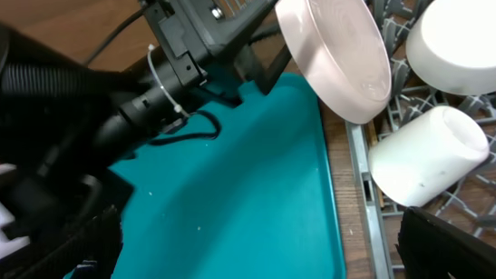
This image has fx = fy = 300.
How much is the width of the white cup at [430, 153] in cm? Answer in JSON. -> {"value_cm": 6.4}
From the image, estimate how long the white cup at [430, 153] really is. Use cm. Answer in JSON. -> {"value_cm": 9.9}
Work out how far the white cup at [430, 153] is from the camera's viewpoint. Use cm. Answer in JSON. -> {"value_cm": 24.8}
